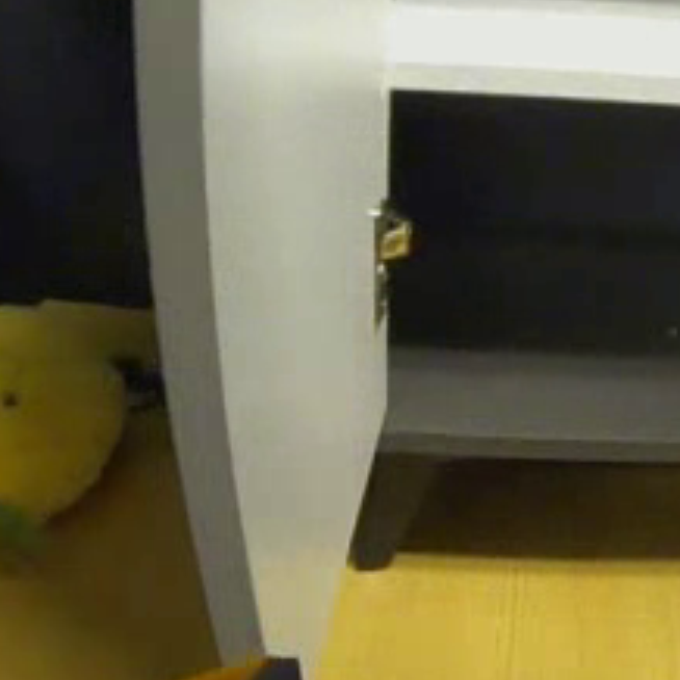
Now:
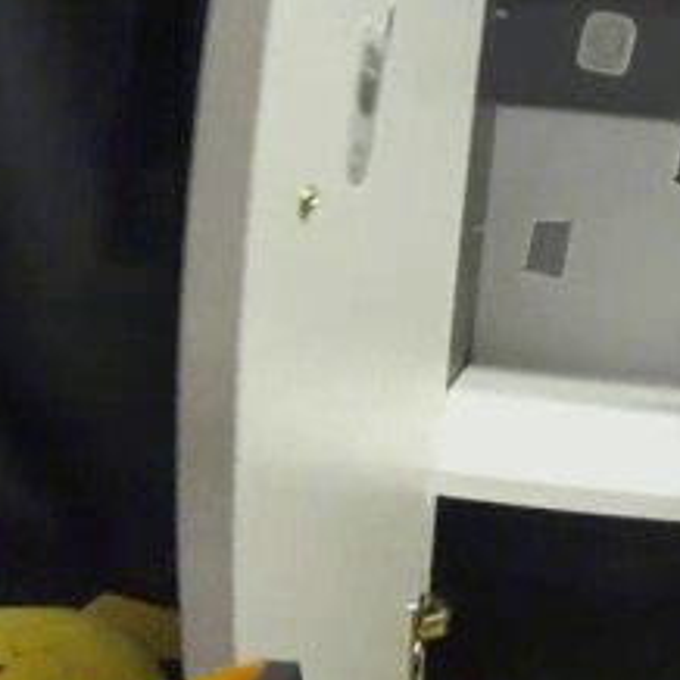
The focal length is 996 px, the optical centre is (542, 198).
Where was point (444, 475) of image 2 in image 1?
[401, 79]
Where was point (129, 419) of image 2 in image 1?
[57, 115]
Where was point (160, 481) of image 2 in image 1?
[95, 176]
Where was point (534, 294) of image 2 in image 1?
out of view
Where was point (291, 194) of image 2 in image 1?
out of view
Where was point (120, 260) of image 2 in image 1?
out of view
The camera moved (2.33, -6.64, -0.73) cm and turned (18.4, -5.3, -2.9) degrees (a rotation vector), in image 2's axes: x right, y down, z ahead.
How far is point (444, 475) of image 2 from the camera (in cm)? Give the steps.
In image 1: (401, 79)
Lens distortion: too large to triangulate
Estimated depth ≈ 44.4 cm
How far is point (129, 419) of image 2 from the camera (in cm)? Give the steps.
In image 1: (57, 115)
Lens distortion: too large to triangulate
Estimated depth ≈ 81.5 cm
